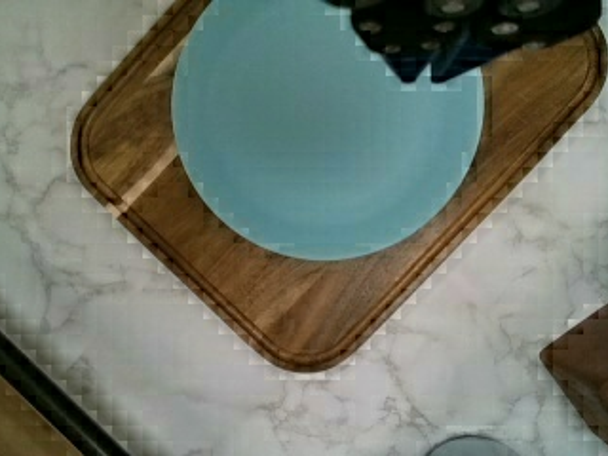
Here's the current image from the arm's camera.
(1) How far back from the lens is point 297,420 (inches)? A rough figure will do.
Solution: 20 inches.
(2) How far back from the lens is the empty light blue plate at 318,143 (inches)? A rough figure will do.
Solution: 19 inches.
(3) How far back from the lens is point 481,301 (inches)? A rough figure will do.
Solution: 20 inches.
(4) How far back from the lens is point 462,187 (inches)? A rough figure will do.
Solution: 19 inches.
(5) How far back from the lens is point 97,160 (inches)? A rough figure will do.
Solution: 20 inches.
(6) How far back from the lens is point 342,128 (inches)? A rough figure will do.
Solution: 19 inches.
